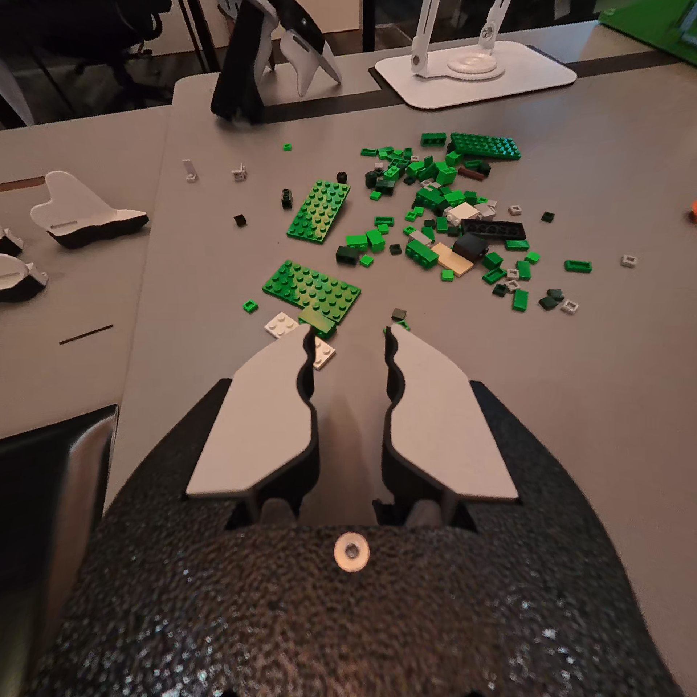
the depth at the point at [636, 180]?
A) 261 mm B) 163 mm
A) 261 mm
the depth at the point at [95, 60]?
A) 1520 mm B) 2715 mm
A) 1520 mm
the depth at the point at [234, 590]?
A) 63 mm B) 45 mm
B) 45 mm
